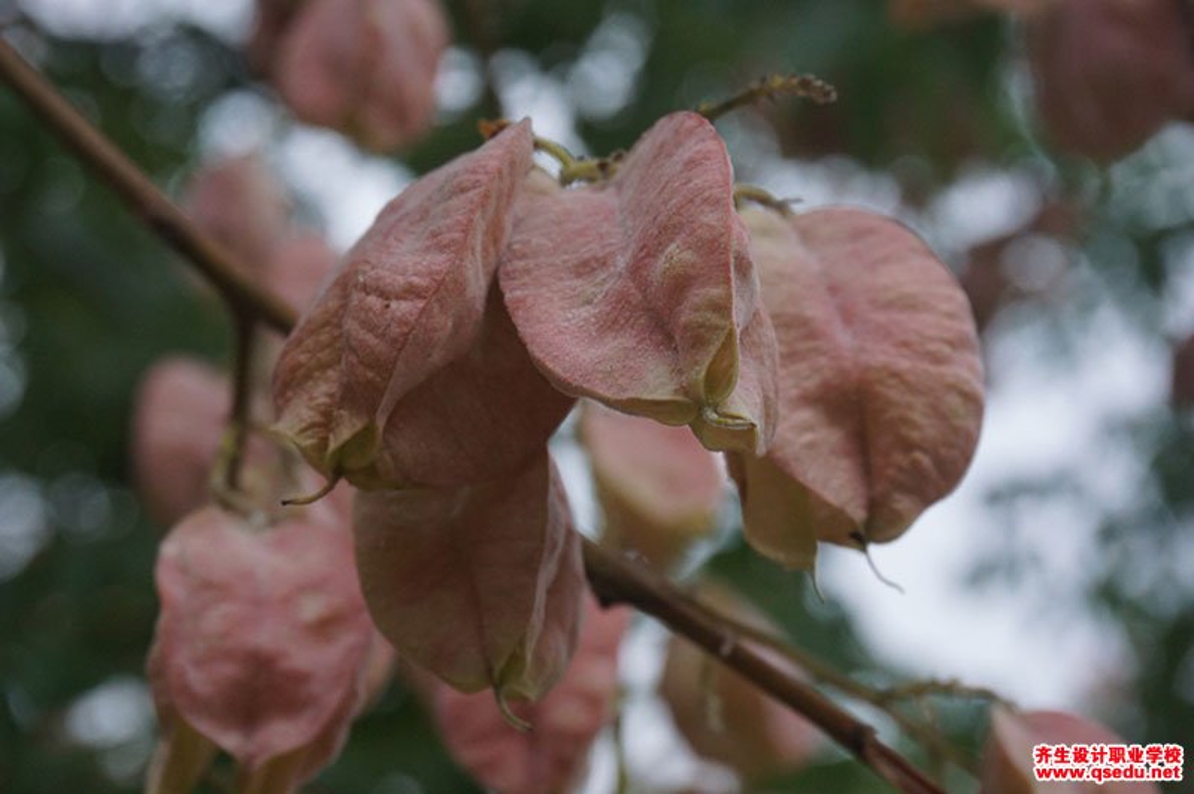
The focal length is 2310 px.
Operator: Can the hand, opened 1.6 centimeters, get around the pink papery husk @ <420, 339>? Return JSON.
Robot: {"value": false}
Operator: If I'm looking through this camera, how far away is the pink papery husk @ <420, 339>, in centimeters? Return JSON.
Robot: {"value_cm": 25.5}
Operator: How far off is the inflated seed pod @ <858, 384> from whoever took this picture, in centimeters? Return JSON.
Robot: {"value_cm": 28.0}
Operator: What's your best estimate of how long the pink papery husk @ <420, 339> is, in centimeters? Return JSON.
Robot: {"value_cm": 4.5}
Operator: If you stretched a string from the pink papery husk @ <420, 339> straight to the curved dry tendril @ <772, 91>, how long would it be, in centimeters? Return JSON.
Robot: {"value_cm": 6.8}
